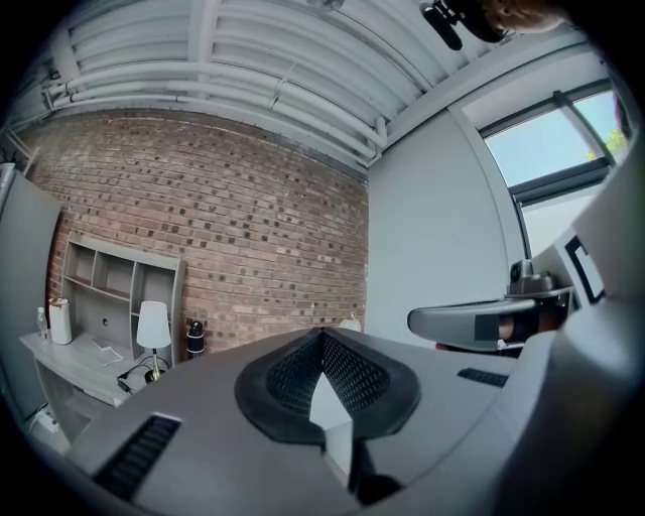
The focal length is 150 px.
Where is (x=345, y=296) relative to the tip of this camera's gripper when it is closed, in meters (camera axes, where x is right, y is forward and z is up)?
(0.188, 1.099, -0.282)

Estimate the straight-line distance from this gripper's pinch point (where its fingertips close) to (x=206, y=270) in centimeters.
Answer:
94.1

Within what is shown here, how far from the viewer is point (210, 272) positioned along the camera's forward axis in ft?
2.536

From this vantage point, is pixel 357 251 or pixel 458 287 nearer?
pixel 458 287

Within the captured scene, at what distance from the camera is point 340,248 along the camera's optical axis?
1247 mm

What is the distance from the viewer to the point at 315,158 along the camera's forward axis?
4.145 feet

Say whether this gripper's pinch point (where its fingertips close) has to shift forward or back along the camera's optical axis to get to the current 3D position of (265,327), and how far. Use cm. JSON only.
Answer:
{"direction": "forward", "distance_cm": 77.4}

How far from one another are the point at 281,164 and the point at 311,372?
1319 millimetres

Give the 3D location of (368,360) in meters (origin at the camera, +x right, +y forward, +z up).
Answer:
(0.022, 0.061, -0.049)

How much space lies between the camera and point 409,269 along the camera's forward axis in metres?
1.061

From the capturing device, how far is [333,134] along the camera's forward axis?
3.479 feet

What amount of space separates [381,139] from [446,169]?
0.588 meters

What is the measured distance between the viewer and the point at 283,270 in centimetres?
99.6

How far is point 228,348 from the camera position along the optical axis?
751 mm

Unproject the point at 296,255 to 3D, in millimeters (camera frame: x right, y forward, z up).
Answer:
(-170, 1056, 2)

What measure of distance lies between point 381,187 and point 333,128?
2.394 ft

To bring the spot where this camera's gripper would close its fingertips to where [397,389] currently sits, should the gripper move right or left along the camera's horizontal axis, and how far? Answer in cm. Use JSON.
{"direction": "right", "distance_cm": 2.0}

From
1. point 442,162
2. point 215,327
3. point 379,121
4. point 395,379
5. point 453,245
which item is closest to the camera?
point 395,379

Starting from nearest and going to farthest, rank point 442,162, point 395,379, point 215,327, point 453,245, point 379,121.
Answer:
1. point 395,379
2. point 215,327
3. point 453,245
4. point 442,162
5. point 379,121

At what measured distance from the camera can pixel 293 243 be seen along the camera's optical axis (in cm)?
105.7

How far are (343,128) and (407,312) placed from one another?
1678mm

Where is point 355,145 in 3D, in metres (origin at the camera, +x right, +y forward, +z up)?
(0.297, 1.143, 0.961)

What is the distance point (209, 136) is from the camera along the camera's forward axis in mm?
814

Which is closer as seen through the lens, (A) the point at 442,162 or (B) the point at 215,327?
(B) the point at 215,327

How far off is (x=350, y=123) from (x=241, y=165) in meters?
0.889

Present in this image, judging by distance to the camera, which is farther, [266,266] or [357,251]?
[357,251]

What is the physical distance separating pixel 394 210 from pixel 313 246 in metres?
0.794
